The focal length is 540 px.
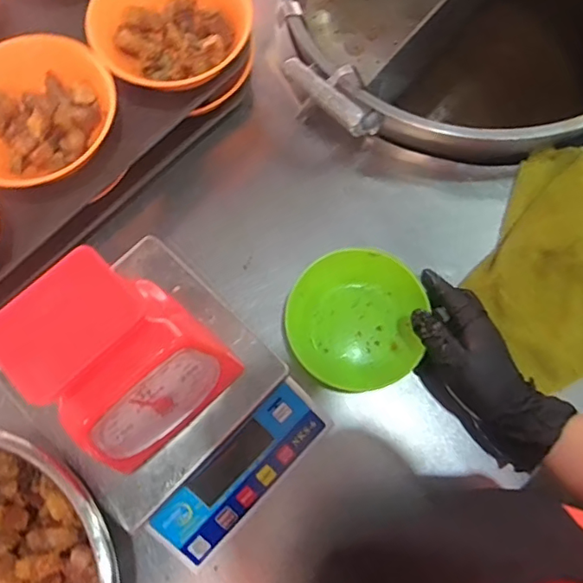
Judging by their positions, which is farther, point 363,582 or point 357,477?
point 357,477

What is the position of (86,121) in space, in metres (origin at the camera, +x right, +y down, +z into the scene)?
(-0.201, -0.167, 0.530)

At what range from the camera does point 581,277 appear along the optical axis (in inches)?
21.90

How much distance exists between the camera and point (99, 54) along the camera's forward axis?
0.511 m

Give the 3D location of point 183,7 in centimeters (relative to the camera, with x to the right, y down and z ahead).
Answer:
(-11.2, -29.7, 56.3)

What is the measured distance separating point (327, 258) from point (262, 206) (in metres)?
0.113

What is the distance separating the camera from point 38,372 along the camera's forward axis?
0.291 metres

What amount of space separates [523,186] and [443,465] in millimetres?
311

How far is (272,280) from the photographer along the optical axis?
22.53 inches

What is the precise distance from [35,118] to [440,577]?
50.1cm

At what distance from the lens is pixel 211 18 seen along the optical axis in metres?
0.541

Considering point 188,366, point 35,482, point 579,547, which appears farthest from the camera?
point 35,482

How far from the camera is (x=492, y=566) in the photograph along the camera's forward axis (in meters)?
0.276

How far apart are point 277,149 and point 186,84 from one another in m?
0.131

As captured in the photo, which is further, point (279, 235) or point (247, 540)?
point (279, 235)

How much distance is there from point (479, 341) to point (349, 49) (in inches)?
19.21

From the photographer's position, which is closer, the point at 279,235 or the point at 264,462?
the point at 264,462

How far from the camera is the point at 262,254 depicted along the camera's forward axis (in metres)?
0.575

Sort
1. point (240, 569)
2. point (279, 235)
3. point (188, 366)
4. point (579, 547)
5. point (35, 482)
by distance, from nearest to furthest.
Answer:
point (579, 547)
point (188, 366)
point (35, 482)
point (240, 569)
point (279, 235)

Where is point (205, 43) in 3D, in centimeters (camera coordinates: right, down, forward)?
(-8.3, -23.9, 52.2)

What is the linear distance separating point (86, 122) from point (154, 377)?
0.303 metres

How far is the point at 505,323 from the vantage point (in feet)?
1.784

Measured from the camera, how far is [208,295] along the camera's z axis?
47.1 cm
